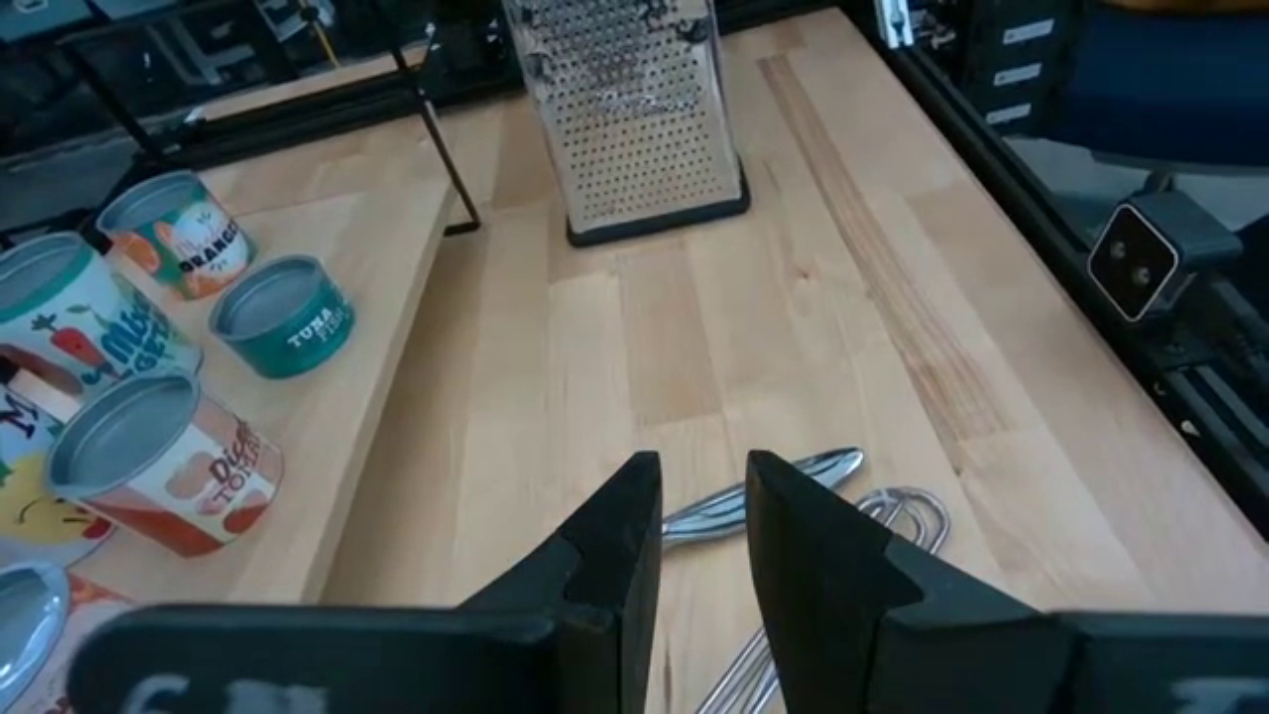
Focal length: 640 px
[request] After turning the picture upside down, would the tomato can at (161,463) end up nearer the bottom edge than the teal tuna can at (284,316)?
[a] yes [b] no
[reply] b
[request] If the teal tuna can at (284,316) were nudged toward the picture's centre line, which way would it travel, right or left?
[a] right [b] left
[reply] a
[request] If x increases rightward in the image, is the image x of the teal tuna can at (284,316) minus the image x of the metal grater negative or positive?
[a] positive [b] negative
[reply] b
[request] For someone opposite the camera, to bring the tomato can at (161,463) closer to the metal grater, should I say move it to your right or left?
[a] right [b] left
[reply] b
[request] In a left-to-right mirrored copy of this picture, which half holds the tomato can at (161,463): left or right?
[a] right [b] left
[reply] a
